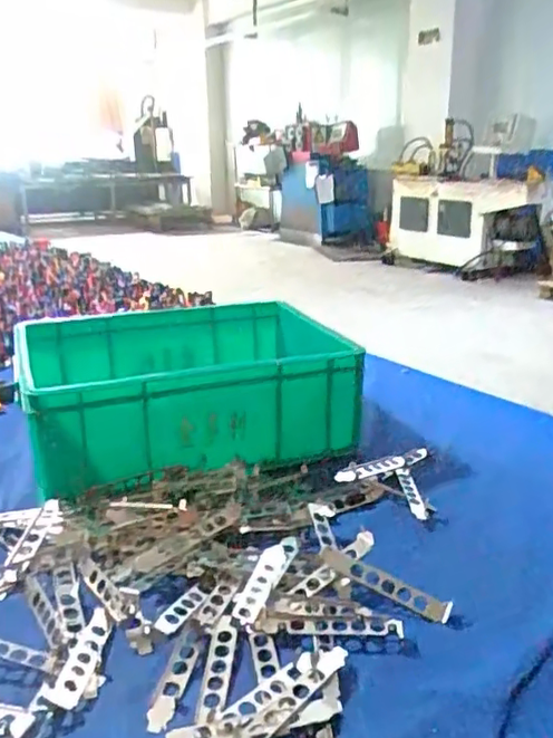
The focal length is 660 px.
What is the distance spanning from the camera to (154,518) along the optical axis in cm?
66.4

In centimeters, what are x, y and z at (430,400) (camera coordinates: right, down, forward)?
(24.3, 4.9, 102.4)

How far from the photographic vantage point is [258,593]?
571 millimetres

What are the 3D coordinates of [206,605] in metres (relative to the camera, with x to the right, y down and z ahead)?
(-0.060, 0.203, 0.569)

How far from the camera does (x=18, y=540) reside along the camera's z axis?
2.216ft

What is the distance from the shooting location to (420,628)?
546 millimetres

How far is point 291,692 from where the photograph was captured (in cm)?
48.3

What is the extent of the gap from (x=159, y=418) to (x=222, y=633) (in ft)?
0.918

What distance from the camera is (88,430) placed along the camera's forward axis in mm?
740

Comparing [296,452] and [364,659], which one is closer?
[364,659]

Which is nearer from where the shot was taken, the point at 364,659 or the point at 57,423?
the point at 364,659

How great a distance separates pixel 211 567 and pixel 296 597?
88mm

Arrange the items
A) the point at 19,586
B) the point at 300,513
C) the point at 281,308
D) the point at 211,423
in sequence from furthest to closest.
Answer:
the point at 281,308
the point at 211,423
the point at 300,513
the point at 19,586

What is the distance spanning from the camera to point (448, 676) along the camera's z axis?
1.603ft

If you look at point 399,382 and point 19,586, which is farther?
point 399,382

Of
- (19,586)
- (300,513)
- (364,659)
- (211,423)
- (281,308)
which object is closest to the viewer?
(364,659)

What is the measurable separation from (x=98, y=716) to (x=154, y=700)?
0.039 m

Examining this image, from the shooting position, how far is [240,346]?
3.374ft

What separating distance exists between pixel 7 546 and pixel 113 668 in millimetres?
217

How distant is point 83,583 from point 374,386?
0.592 m

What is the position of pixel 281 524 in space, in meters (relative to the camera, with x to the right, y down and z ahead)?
(0.005, 0.161, 0.683)

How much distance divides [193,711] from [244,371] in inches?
14.94

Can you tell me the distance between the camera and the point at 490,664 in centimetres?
49.6
